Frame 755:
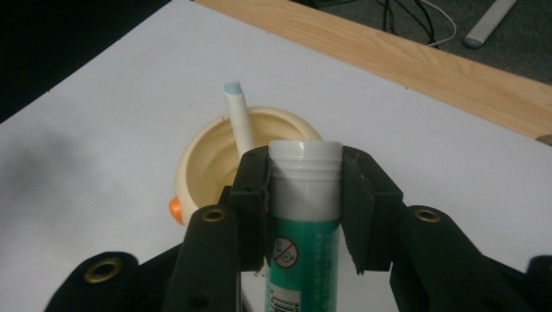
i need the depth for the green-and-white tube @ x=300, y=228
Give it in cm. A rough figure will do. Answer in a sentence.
I'd estimate 9 cm.
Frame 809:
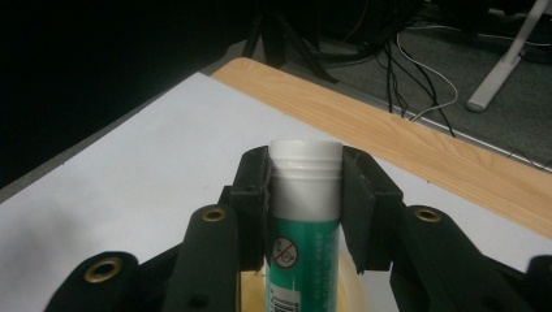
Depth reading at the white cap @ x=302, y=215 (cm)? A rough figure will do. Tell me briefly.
Maybe 9 cm.
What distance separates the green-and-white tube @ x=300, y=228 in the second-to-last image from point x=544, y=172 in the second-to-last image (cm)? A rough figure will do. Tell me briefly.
Around 27 cm.
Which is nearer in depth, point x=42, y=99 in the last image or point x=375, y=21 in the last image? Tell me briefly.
Point x=42, y=99 in the last image.
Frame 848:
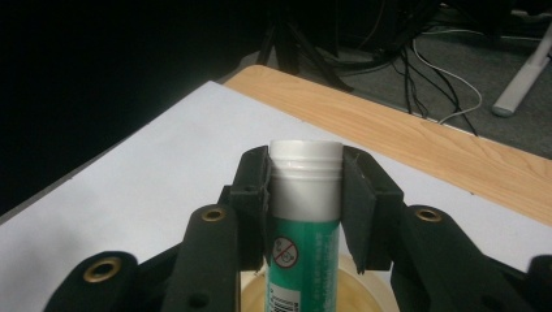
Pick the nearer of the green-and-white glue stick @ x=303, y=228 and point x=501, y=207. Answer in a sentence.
The green-and-white glue stick @ x=303, y=228 is closest.
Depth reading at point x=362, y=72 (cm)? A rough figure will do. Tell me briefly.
147 cm.
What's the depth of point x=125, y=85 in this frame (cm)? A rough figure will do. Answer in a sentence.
I'd estimate 52 cm.
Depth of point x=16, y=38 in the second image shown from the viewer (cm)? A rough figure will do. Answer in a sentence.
I'd estimate 44 cm.
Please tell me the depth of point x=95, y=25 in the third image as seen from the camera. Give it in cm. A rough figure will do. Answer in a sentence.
Its depth is about 45 cm.
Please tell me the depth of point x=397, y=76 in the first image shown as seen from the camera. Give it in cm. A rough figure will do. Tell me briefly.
34 cm.
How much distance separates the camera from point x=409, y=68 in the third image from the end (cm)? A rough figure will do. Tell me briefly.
Approximately 35 cm.
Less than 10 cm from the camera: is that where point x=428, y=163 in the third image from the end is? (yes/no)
No
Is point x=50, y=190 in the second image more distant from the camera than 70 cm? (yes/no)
No
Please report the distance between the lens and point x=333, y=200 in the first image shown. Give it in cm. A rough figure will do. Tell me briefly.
Approximately 9 cm.
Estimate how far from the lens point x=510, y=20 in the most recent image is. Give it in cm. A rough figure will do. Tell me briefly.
Estimated at 144 cm.
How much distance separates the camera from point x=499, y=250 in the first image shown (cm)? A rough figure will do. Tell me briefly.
Roughly 22 cm from the viewpoint.
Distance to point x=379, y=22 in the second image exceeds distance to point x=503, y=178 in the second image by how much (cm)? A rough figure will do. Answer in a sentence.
That's about 108 cm.
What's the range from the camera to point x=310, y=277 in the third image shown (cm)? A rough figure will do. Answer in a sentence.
It's roughly 9 cm from the lens.
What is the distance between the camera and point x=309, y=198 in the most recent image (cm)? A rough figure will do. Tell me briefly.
9 cm or so.
